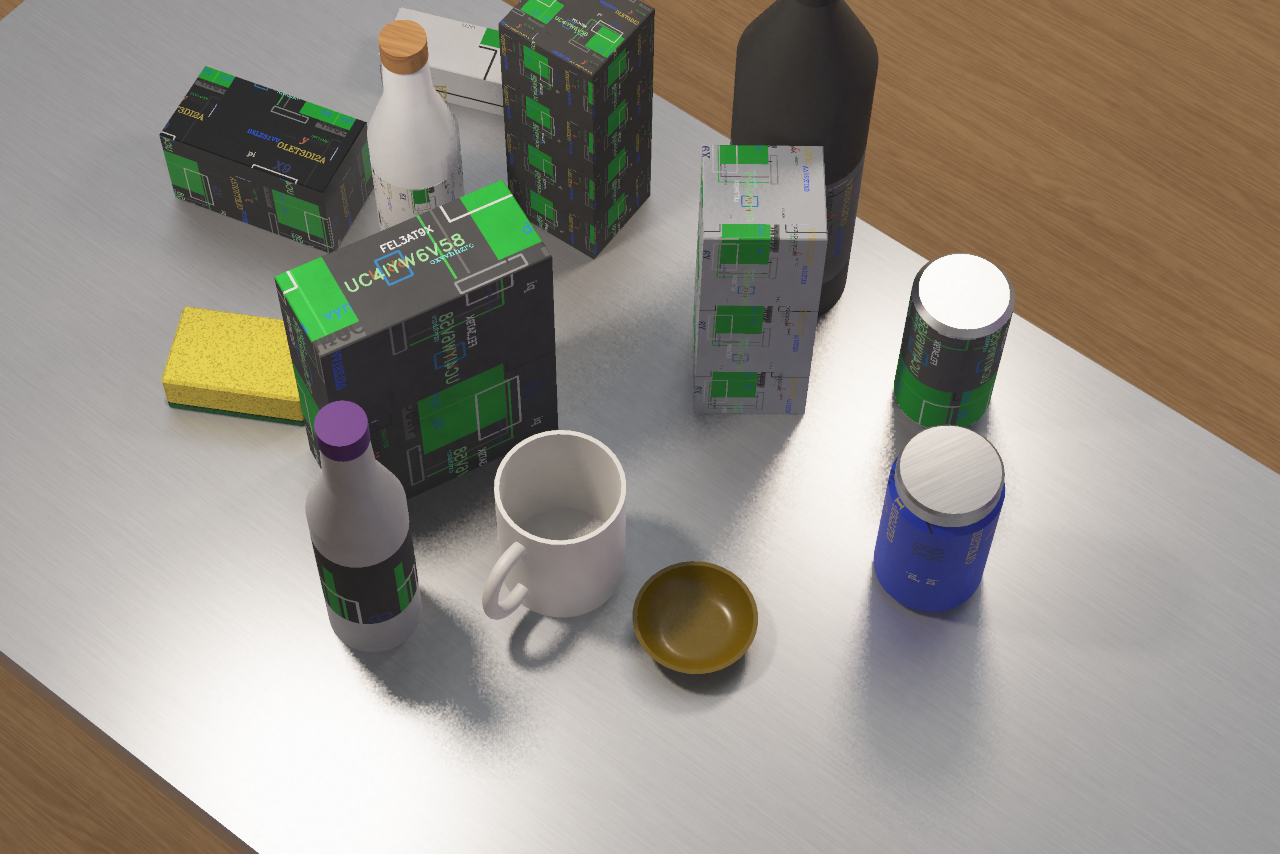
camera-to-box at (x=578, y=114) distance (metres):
1.56
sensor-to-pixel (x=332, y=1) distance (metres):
1.81
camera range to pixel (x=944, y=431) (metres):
1.47
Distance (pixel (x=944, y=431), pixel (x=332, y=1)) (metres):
0.63
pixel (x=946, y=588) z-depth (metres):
1.51
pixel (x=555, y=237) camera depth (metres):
1.70
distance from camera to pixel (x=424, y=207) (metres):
1.59
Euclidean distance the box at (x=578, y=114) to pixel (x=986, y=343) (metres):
0.30
